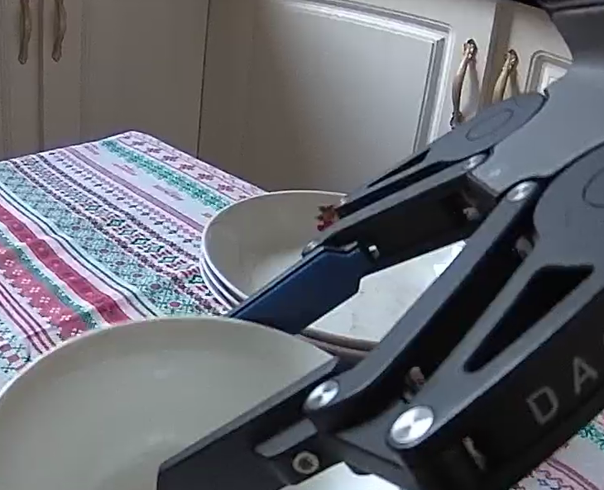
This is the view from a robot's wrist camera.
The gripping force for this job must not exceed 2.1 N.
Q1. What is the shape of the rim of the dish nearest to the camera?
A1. The rim of the nearest dish is round.

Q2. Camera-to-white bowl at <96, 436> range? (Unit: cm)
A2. 16.8 centimeters

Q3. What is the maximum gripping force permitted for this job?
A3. 2.1 N

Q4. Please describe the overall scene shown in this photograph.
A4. A dark robotic gripper extends over pale dishes resting on a table. The table is covered with a colourful cloth patterned in decorative bands. Light-coloured cabinets with ornate metal handles stand in the background.

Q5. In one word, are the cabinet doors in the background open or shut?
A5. Shut

